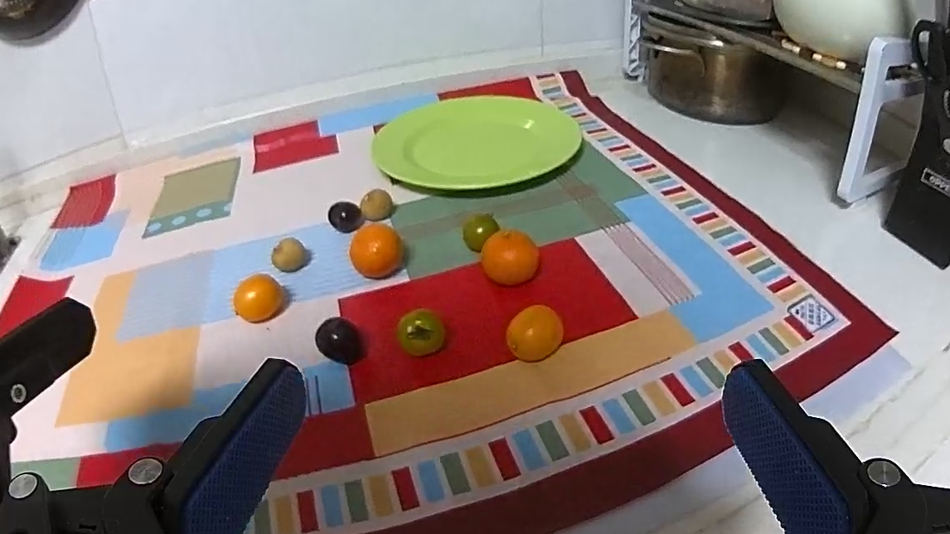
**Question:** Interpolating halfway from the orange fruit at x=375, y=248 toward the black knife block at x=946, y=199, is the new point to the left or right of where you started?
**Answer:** right

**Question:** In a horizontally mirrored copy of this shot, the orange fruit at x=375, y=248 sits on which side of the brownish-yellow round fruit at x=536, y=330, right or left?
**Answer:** right

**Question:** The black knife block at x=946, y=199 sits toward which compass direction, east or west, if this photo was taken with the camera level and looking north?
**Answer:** east

